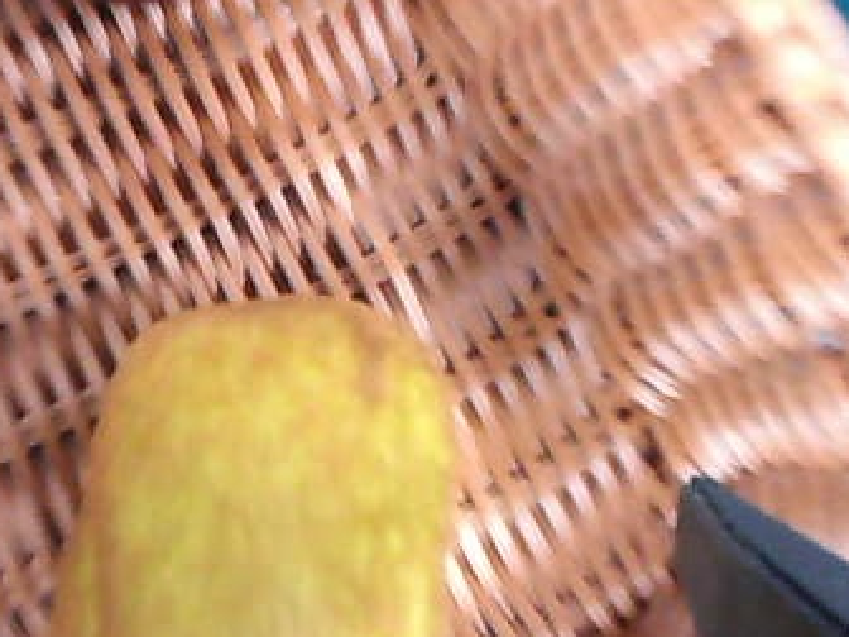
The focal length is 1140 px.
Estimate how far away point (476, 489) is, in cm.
19.3
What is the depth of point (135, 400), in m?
0.14
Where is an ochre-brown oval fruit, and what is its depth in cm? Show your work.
Position in the image: (256, 557)
Opposite edges: (66, 549), (446, 582)
Size in the image = √((446 - 66)² + (582 - 549)²) = 381 px
Real size ≈ 5.0 cm
Depth = focal length · real size / size in the image = 1140 · 5.0 / 381 = 15.0 cm
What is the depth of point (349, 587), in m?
0.14
